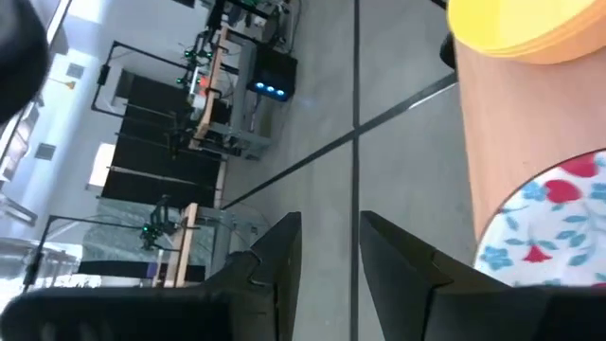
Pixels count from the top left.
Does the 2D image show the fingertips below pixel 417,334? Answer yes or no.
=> no
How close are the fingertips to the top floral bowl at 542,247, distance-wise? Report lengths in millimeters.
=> 104 millimeters
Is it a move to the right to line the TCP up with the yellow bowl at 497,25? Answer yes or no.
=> yes
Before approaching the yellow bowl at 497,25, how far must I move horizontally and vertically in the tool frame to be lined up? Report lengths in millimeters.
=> right by 112 millimeters / up by 78 millimeters
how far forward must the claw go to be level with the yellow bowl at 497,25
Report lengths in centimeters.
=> 11.8 centimeters
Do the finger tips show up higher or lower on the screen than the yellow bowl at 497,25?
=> lower
